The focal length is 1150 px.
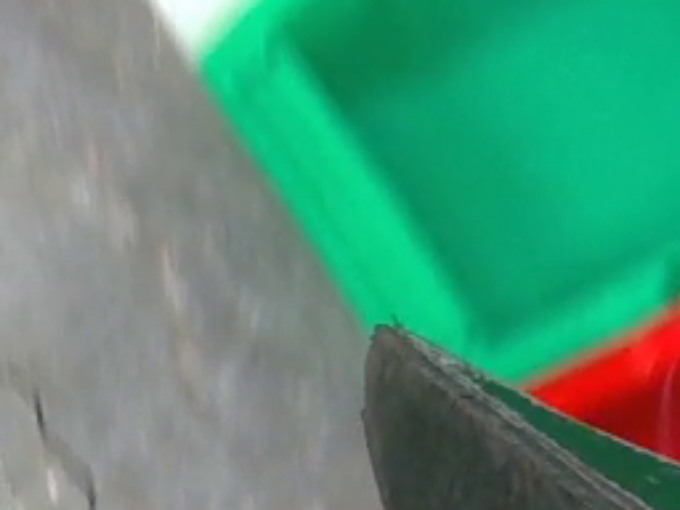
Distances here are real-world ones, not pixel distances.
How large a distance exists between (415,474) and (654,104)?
25.5cm

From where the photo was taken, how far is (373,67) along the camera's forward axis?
1.189 feet

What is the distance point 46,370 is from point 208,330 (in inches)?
1.99

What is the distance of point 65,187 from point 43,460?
84 mm

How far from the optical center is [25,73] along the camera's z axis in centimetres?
35.4

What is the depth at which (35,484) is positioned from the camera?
334 millimetres

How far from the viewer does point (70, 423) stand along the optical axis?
338 mm

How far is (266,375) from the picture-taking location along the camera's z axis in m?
0.347

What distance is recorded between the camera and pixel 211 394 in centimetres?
34.5

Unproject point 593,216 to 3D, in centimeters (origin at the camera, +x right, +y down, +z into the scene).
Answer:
(7.0, -1.2, 36.3)

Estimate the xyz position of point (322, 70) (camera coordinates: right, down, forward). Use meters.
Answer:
(-0.007, -0.056, 0.359)

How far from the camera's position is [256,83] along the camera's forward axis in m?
0.321

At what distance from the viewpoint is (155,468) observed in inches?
13.35

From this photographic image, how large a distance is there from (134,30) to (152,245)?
7.0cm

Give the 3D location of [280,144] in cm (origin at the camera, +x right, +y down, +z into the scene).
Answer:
(-1.7, -3.1, 32.4)

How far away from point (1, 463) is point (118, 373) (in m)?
0.045

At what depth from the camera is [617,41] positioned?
0.372 m

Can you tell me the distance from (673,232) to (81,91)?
17.9 centimetres
